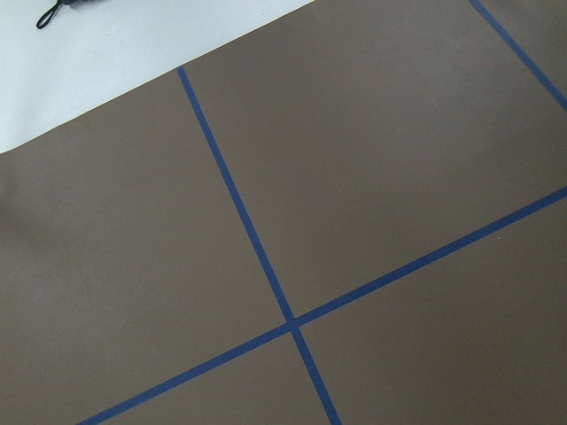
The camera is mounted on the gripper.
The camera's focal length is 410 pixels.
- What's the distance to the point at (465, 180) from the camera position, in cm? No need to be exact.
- ~48 cm
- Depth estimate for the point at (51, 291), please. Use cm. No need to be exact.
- ~52 cm
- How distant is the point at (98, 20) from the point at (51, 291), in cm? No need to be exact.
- ~55 cm
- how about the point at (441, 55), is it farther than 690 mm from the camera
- no
